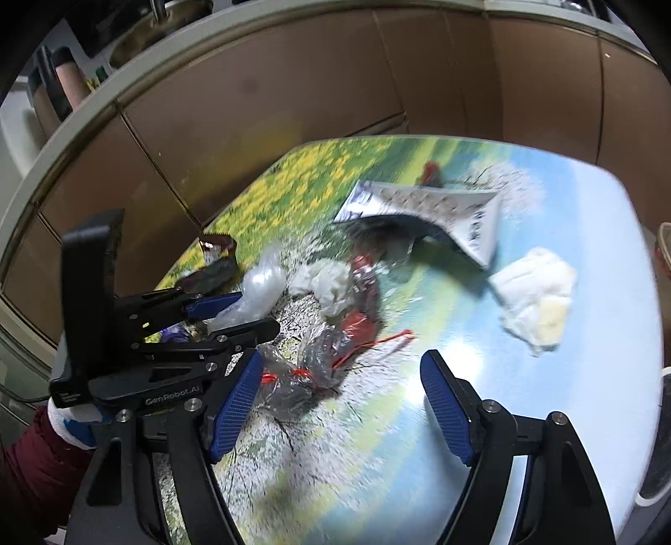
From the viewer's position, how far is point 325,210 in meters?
0.287

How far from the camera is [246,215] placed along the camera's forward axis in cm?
35.3

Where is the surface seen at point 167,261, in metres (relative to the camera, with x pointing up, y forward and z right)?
(0.051, 0.452, -0.361)

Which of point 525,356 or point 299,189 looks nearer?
point 525,356

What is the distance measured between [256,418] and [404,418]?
0.102 m

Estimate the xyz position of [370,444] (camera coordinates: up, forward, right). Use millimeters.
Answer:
(-92, 129, 17)

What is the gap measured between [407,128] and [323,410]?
69.4 cm

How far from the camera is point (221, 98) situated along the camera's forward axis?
1.107 ft

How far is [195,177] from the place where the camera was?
40.0 cm

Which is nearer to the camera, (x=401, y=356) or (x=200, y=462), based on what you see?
(x=200, y=462)

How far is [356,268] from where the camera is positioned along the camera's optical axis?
0.569 ft

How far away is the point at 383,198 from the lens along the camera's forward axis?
20.8cm

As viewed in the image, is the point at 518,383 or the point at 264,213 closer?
the point at 518,383

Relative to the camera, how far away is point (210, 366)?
0.122m

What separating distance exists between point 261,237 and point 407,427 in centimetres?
25.8

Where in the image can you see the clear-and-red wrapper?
(309, 364)

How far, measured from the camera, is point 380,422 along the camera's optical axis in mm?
136

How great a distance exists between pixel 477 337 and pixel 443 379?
0.237 ft
